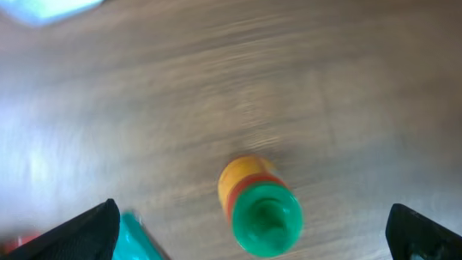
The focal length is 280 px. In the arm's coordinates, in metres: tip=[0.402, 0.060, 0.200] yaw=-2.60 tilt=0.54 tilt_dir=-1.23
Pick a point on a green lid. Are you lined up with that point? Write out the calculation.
Green lid: pixel (267, 218)
Where the gripper would land: (231, 168)
Error right in the picture ≈ 0.016 m
Error up in the picture ≈ -0.018 m
Picture right, in the arm's axes = (cos(yaw), sin(yaw)) = (cos(-2.60), sin(-2.60)) = (-0.857, -0.516)
Picture up, in the arm's axes = (-sin(yaw), cos(yaw)) = (0.516, -0.857)
Move = error right × picture right + error up × picture up = 0.016 × (-0.857, -0.516) + (-0.018) × (0.516, -0.857) = (-0.023, 0.007) m
Goal = tip + move = (0.402, 0.060) + (-0.023, 0.007) = (0.379, 0.067) m
Distance to move = √((-0.023)² + 0.007²) = 0.024 m
Lined up (within 0.02 m)? 0.024 ≥ 0.02, so no
